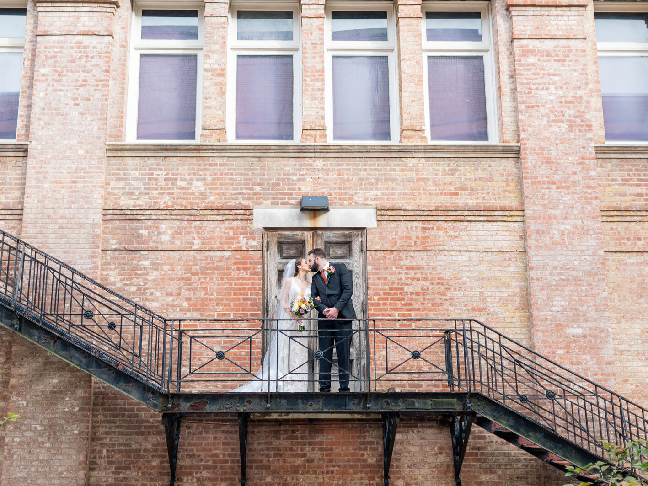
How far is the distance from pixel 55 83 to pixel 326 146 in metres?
4.03

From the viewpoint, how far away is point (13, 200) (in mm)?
9996

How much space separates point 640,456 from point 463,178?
447 centimetres

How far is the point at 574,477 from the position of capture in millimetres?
8838

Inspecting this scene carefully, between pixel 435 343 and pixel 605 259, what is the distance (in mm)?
2881

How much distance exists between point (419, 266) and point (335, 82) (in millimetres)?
3183

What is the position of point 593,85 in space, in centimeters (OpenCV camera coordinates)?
(407, -238, 1086)

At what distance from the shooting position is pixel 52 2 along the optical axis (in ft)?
34.3

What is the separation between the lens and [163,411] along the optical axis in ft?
26.5

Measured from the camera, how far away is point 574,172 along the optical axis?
10.3 meters

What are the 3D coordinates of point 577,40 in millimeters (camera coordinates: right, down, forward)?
(3781, -3018, 10738)

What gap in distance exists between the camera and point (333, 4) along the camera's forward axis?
1116cm

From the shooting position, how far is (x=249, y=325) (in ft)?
31.6

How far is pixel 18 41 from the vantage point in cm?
1083

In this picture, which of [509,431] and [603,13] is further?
[603,13]

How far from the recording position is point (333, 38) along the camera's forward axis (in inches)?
439

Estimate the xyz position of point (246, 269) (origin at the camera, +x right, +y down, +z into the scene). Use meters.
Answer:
(-1.07, 0.37, 9.83)

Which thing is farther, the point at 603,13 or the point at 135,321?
the point at 603,13

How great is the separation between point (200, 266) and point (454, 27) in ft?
17.9

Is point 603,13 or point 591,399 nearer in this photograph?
point 591,399

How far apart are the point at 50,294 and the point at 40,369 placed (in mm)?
1015
